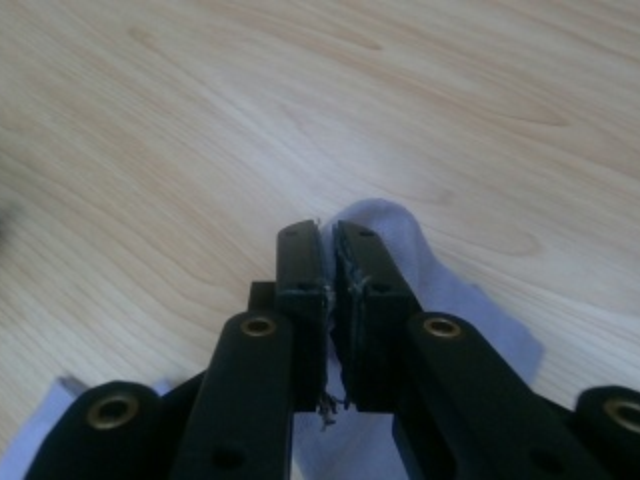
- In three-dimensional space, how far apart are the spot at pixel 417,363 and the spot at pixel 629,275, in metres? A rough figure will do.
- About 0.16 metres
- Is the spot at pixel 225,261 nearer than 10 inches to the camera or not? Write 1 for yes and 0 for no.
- 1
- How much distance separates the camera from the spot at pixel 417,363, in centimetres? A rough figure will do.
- About 7 centimetres
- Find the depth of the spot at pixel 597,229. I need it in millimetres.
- About 197 millimetres
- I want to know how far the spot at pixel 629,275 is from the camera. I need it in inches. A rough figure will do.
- About 7 inches
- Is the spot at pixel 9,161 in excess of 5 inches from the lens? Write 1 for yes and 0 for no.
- 1
